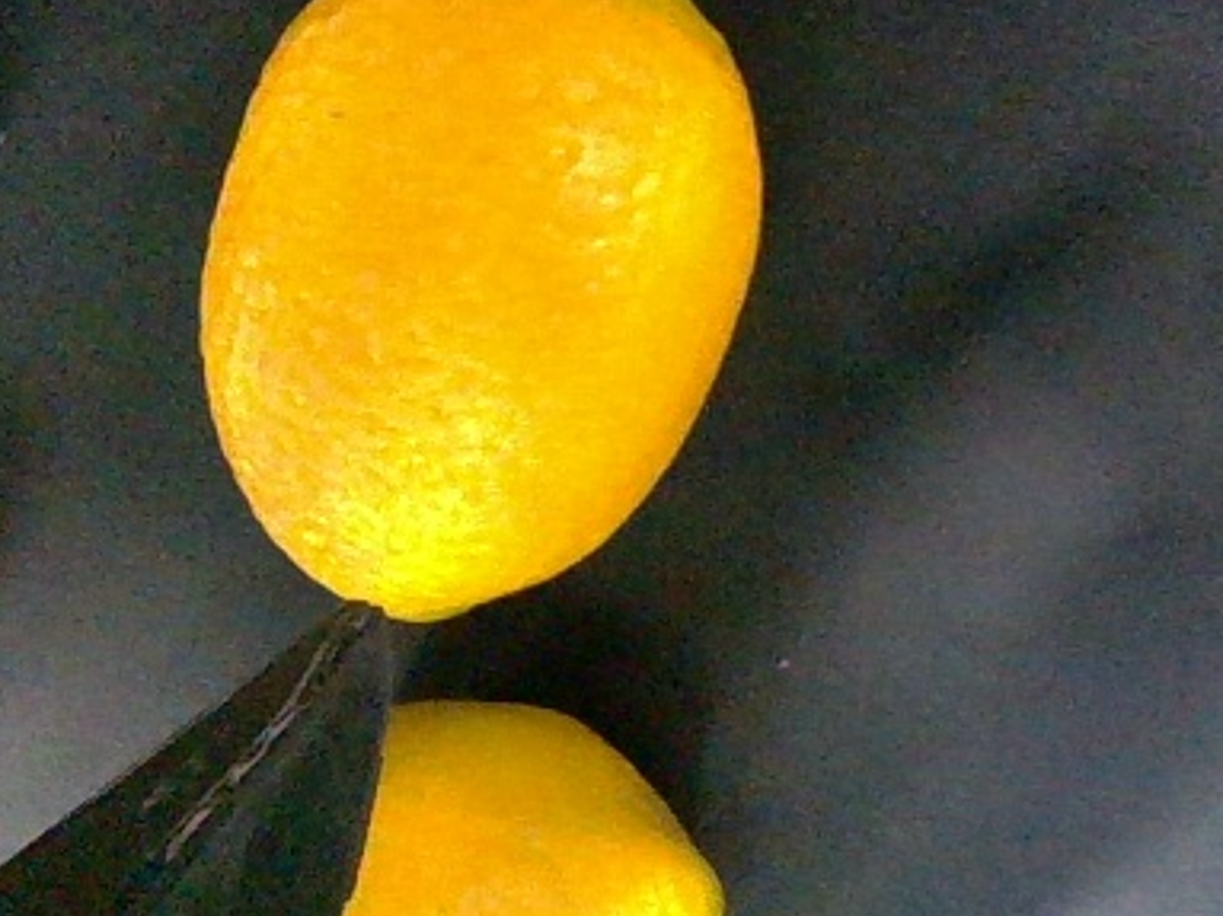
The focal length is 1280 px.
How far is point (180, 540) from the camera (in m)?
0.193
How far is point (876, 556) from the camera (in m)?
0.169
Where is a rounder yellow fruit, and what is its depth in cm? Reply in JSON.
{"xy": [480, 256], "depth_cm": 12.1}
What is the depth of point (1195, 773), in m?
0.166
